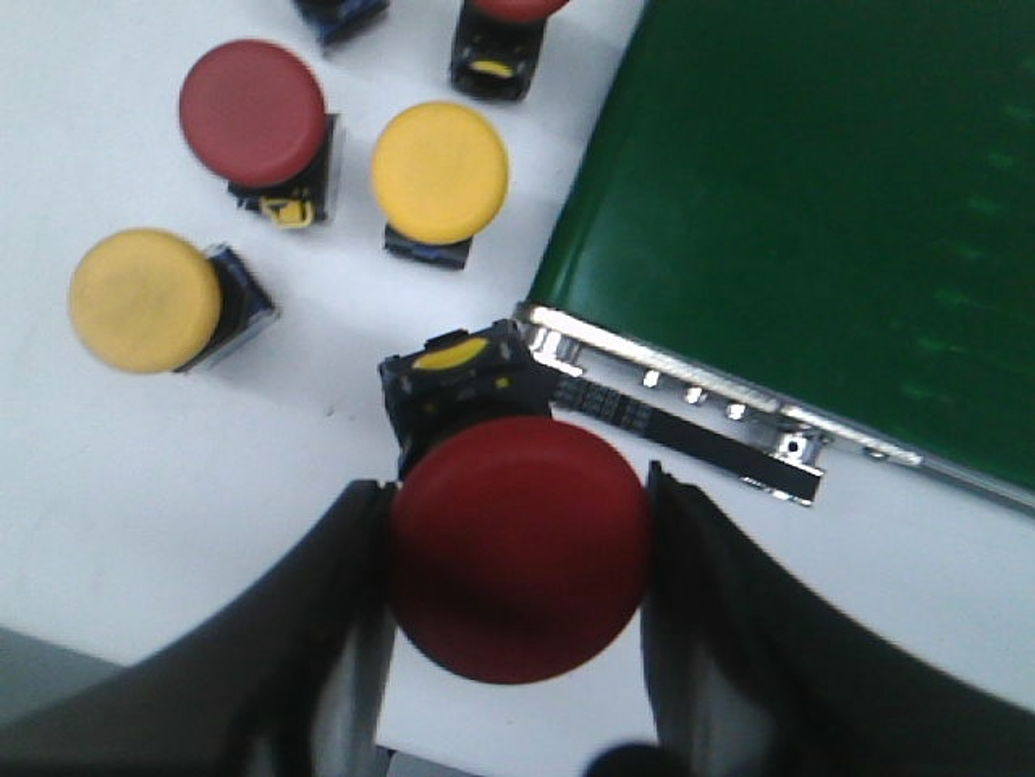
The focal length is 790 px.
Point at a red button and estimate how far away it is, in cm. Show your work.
Location: (253, 109)
Edge pixels: (180, 114), (324, 114)
Apparent size = 324 − 180 = 144 px
Real size ≈ 3.7 cm
Depth = focal length × real size ÷ apparent size = 790 × 3.7 ÷ 144 = 20.3 cm
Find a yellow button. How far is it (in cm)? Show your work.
Location: (146, 300)
Edge pixels: (145, 229), (145, 371)
Apparent size = 371 − 229 = 142 px
Real size ≈ 3.8 cm
Depth = focal length × real size ÷ apparent size = 790 × 3.8 ÷ 142 = 21.1 cm
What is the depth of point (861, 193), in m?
0.236
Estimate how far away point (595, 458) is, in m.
0.112
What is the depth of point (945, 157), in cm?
23.9
